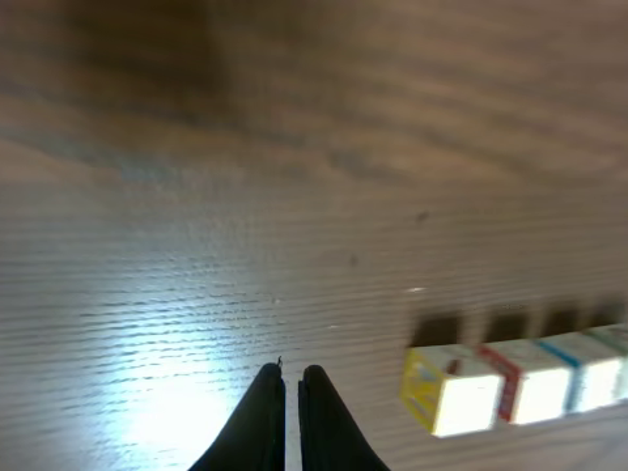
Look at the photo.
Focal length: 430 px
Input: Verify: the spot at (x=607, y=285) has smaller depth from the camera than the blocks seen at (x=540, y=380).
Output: Nope
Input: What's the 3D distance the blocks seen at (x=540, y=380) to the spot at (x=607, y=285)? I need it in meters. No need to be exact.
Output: 0.09 meters
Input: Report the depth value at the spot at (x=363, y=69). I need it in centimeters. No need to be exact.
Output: 17 centimeters
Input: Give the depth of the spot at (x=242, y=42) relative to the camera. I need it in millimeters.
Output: 151 millimeters
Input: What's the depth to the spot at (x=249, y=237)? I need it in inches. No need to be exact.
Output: 7 inches
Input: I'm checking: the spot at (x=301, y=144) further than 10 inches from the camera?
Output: Nope
